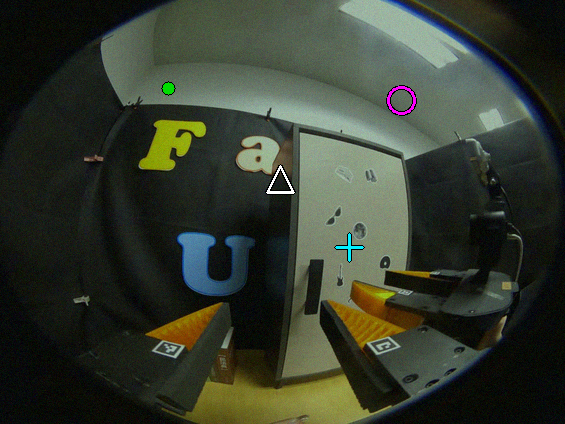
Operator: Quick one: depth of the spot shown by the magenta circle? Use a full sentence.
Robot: The spot shown by the magenta circle is at a depth of 148 cm.
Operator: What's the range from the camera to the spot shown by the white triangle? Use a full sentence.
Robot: The photo places the spot shown by the white triangle at a depth of 57 cm.
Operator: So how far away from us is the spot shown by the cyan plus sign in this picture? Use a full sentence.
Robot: The distance from the camera to the spot shown by the cyan plus sign is 42 cm.
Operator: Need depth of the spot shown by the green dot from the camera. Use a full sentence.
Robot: Measured from the camera, the spot shown by the green dot is 79 cm away.
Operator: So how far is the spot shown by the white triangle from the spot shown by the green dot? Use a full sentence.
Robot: The distance separating the spot shown by the white triangle and the spot shown by the green dot is roughly 109 cm.
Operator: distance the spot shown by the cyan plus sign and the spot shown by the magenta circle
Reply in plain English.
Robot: Straight-line distance, the spot shown by the cyan plus sign to the spot shown by the magenta circle: 225 cm.
